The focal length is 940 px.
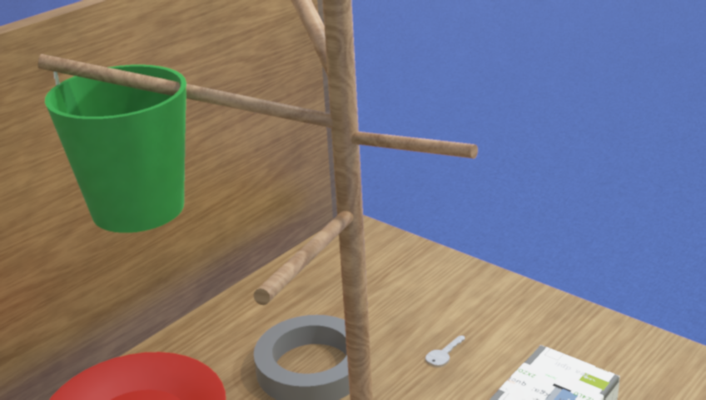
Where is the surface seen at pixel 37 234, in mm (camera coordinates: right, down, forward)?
(-305, 33, 905)

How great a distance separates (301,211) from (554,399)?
2.134 ft

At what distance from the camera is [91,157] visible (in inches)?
22.12

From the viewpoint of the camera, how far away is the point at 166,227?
1.032 meters

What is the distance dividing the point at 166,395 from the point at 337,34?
0.473 m

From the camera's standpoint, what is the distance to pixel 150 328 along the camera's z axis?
105.7cm

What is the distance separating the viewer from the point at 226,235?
1109 millimetres

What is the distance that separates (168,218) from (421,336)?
17.11 inches

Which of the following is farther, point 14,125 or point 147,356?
point 147,356

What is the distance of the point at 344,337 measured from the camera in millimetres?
941

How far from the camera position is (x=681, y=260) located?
2.295 meters

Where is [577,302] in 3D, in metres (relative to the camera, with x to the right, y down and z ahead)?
(0.241, 0.111, 1.009)

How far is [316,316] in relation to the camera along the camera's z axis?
0.972 metres

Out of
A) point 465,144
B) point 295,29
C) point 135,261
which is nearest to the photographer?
point 465,144

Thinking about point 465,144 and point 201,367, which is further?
point 201,367

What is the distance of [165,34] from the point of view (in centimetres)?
95.5

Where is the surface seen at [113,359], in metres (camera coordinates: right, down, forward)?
(-0.238, 0.158, 0.931)

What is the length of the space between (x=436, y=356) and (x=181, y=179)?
0.421 m

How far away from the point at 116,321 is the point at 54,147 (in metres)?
0.221

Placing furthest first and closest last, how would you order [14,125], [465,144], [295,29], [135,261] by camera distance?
1. [295,29]
2. [135,261]
3. [14,125]
4. [465,144]

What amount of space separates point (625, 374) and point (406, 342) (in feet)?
0.713

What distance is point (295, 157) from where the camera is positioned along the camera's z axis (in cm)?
116.5

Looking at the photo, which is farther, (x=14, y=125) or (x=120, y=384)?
(x=120, y=384)
